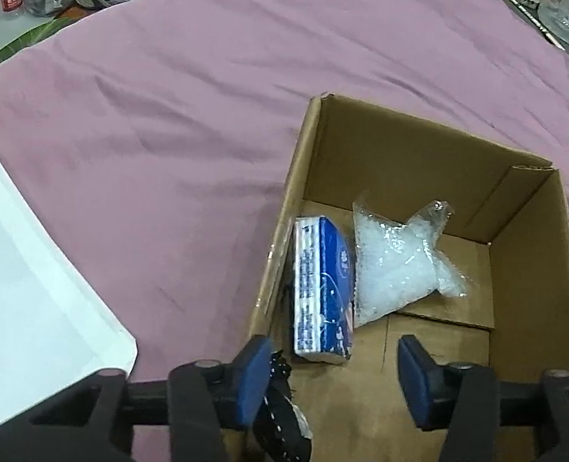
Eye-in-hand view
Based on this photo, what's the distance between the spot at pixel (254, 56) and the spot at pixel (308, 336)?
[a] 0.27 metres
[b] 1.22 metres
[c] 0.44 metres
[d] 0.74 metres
[a]
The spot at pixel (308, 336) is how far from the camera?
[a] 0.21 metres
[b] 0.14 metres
[a]
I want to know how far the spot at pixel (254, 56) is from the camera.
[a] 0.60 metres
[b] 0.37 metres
[b]
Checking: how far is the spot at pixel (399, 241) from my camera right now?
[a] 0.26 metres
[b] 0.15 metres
[a]
